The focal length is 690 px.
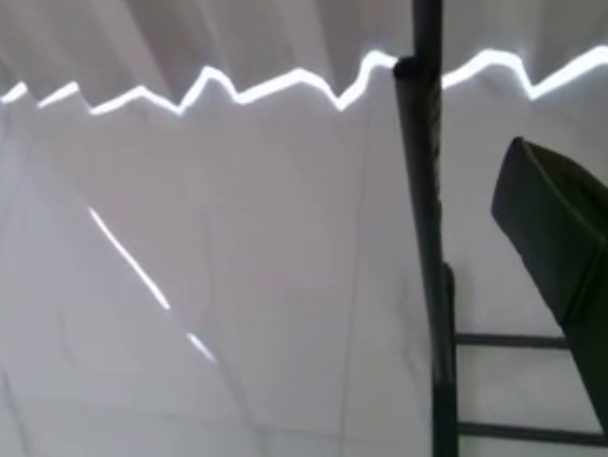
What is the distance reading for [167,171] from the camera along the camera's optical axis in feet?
4.453

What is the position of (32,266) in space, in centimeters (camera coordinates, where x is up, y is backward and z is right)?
(-8.0, -132.0, -54.9)

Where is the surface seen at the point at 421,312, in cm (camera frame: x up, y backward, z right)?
(-13.9, -118.9, 18.9)

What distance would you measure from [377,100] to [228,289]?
1.512 feet

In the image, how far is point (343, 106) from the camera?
1345 millimetres

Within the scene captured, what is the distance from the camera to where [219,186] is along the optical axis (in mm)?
1328

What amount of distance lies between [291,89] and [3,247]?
68.2 cm

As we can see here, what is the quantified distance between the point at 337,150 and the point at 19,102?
2.460 feet

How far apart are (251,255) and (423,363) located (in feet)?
1.141

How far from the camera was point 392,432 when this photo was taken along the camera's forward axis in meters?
1.116

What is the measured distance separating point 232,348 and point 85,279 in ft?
1.087

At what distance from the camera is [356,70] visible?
1279 mm

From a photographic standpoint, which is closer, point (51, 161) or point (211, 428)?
point (211, 428)

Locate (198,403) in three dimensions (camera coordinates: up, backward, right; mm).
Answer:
(-300, -1173, -182)

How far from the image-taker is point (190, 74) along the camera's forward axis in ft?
4.369

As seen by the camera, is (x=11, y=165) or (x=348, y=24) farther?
(x=11, y=165)

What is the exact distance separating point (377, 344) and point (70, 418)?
555 mm

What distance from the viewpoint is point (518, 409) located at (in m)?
1.109

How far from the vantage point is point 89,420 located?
118.3 centimetres

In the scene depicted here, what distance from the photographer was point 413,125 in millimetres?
595
